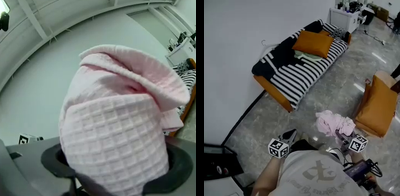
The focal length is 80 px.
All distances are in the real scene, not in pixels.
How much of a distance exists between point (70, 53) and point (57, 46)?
349 millimetres

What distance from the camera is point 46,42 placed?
1.469 m

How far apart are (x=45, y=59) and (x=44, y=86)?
0.512 meters

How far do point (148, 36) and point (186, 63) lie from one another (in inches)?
45.32

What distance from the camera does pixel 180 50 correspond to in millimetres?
946

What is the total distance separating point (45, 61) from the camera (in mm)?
1413

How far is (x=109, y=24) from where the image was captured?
1457 mm

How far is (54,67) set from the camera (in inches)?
54.97

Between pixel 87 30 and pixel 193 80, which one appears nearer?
pixel 193 80

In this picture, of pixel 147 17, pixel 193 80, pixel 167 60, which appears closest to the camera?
pixel 193 80

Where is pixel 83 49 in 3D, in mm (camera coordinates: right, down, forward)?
(-301, -878, 1417)

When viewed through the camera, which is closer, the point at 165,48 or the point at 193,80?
the point at 193,80

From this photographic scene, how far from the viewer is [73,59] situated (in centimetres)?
140.4

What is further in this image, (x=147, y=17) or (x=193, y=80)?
(x=147, y=17)

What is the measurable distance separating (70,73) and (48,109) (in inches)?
27.33

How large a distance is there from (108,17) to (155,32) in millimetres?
1425

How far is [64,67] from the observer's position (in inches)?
54.83

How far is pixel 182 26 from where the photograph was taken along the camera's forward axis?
136.2 centimetres

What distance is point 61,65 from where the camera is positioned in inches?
55.03

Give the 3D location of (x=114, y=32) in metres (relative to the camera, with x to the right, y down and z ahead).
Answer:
(0.285, -1.412, 1.435)

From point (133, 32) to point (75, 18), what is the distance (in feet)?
4.266

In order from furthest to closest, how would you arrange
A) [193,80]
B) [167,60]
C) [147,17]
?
[147,17] > [167,60] > [193,80]

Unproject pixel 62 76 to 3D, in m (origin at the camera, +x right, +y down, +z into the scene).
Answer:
(-0.621, -0.355, 1.380)
